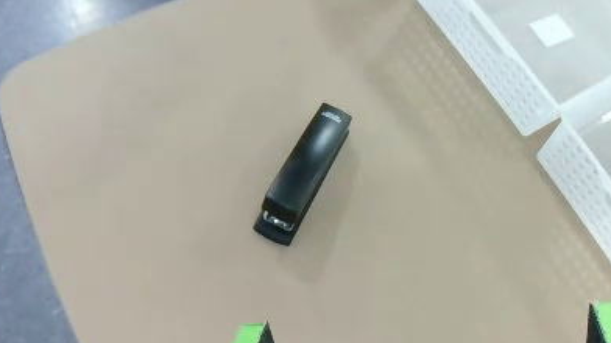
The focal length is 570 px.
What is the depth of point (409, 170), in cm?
50.2
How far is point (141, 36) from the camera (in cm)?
49.4
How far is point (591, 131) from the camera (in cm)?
57.2
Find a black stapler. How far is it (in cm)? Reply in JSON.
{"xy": [298, 183], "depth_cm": 41.4}
